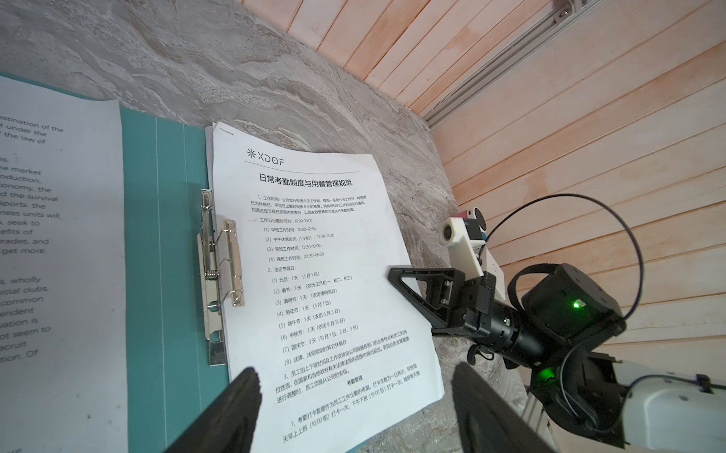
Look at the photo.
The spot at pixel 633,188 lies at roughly 51cm from the camera.
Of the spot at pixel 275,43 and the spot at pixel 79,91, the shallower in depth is the spot at pixel 79,91.
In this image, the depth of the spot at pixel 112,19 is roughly 23cm.
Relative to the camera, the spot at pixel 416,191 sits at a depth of 53cm.
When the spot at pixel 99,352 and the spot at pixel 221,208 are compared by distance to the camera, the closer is the spot at pixel 99,352.
